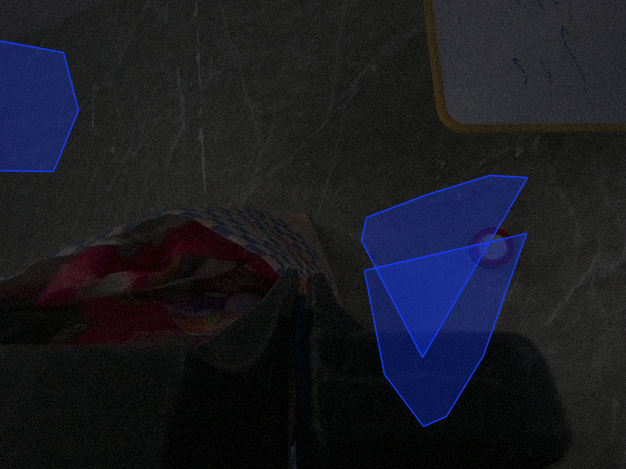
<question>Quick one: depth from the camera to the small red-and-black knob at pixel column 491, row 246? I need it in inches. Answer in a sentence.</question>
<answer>The camera is separated from the small red-and-black knob at pixel column 491, row 246 by 13.2 inches.</answer>
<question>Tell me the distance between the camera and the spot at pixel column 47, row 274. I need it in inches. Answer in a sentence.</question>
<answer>Relative to the camera, the spot at pixel column 47, row 274 sits at a depth of 9.4 inches.</answer>
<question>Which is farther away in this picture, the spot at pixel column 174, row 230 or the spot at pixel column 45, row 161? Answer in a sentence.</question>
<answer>Looking at the spot at pixel column 174, row 230 and the spot at pixel column 45, row 161, the one further back is the spot at pixel column 45, row 161.</answer>
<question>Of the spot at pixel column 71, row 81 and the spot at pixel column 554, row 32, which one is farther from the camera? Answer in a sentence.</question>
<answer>Measured from the camera, the farther of the spot at pixel column 554, row 32 and the spot at pixel column 71, row 81 is the spot at pixel column 71, row 81.</answer>
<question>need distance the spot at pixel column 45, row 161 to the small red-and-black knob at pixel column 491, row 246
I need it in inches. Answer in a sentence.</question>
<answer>The vector from the spot at pixel column 45, row 161 to the small red-and-black knob at pixel column 491, row 246 has a length of 29.4 inches.</answer>
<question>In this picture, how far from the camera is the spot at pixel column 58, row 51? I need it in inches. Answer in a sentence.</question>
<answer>In this image, the depth of the spot at pixel column 58, row 51 is roughly 27.3 inches.</answer>
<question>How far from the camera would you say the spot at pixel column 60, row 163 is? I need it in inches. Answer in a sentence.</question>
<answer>The camera is separated from the spot at pixel column 60, row 163 by 26.4 inches.</answer>
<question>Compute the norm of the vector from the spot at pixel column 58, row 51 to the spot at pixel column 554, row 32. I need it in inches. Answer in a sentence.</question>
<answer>A straight line from the spot at pixel column 58, row 51 to the spot at pixel column 554, row 32 would be 31.0 inches long.</answer>
